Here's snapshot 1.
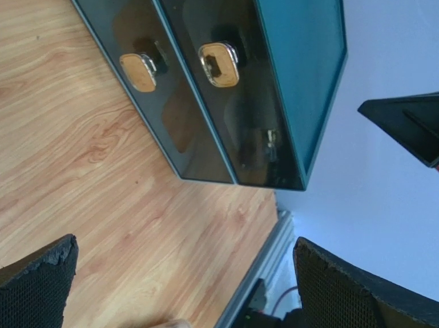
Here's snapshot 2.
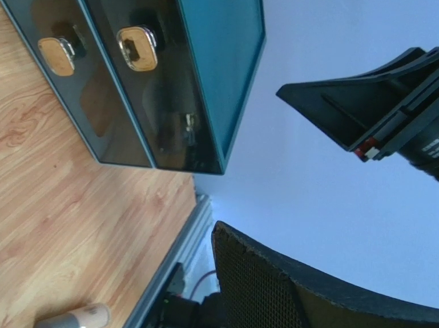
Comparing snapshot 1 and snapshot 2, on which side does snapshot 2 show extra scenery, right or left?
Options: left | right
right
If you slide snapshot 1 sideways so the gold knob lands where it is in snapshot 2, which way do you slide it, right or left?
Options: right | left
left
